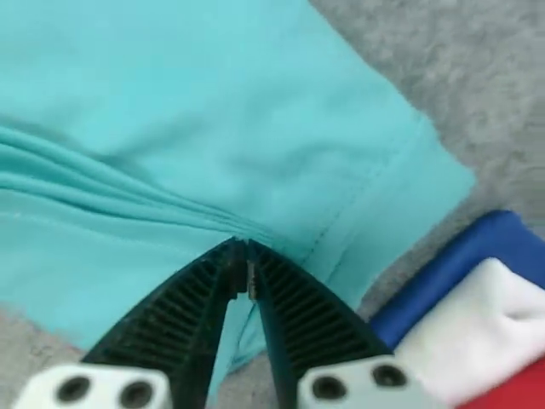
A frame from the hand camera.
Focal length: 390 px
Question: What's the depth of the point at (104, 394) in this frame?
Answer: 0.07 m

Question: What's the depth of the white shirt seen at (494, 298) in this frame?
Answer: 0.12 m

Question: What's the depth of the blue shirt seen at (434, 282) in this frame?
Answer: 0.13 m

Question: What's the depth of the point at (363, 154) in this frame?
Answer: 0.12 m

